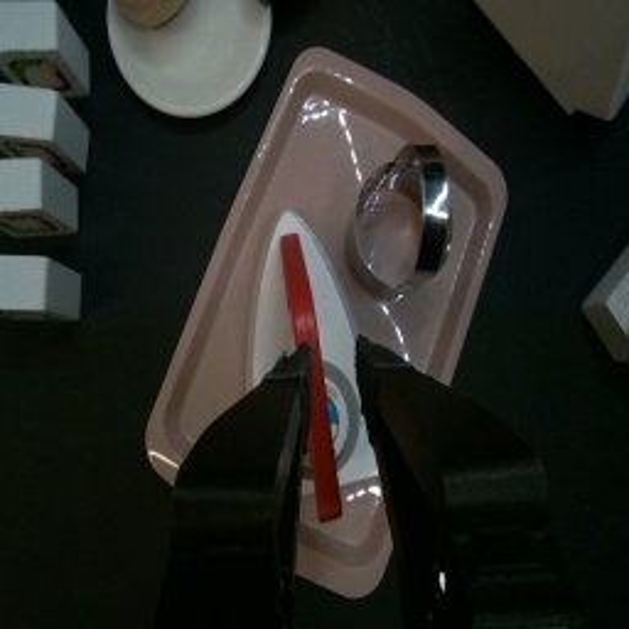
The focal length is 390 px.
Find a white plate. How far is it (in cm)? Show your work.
Pixel: (197, 62)
Edges: (116, 58), (264, 58)
Span in the image = 264 - 116 = 148 px
True span ~ 9.1 cm
Depth = focal length * true span / span in the image = 390 * 9.1 / 148 = 24.0 cm
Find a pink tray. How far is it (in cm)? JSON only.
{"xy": [234, 308], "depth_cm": 23.0}
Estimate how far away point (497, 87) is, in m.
0.266
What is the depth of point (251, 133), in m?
0.246
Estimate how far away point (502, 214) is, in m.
0.241
